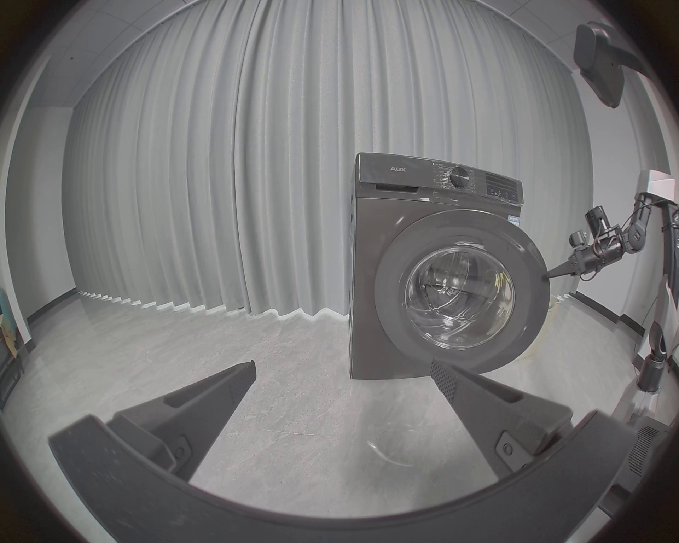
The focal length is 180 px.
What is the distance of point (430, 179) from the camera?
44.5cm

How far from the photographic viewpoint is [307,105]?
769 mm

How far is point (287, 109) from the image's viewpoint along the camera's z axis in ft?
2.64

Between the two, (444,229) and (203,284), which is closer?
(444,229)

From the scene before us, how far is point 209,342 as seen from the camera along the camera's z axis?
2.978 ft

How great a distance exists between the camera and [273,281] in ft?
3.70

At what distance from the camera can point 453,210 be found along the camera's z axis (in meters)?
0.48

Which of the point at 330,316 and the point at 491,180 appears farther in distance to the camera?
the point at 330,316

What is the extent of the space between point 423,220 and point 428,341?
0.45m

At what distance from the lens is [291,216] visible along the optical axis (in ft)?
3.34

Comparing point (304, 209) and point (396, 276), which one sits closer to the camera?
point (396, 276)

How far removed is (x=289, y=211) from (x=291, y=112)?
572 mm

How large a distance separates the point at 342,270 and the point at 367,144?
72.7 cm

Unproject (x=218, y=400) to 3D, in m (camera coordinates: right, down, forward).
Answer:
(-0.051, 0.055, 0.059)

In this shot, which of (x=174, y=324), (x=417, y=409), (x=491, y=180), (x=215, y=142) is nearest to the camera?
(x=491, y=180)

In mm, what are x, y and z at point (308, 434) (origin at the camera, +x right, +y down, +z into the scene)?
(-103, 558, 496)

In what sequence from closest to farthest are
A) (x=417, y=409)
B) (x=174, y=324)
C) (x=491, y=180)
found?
(x=491, y=180) < (x=417, y=409) < (x=174, y=324)

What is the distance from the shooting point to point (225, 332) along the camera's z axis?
39.44 inches

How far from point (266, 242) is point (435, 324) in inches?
38.41

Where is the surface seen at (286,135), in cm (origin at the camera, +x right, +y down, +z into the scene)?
(-29.2, -77.0, 87.2)

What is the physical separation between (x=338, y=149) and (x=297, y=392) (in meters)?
1.18

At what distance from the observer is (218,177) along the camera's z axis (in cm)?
88.2

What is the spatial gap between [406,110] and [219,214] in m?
1.24
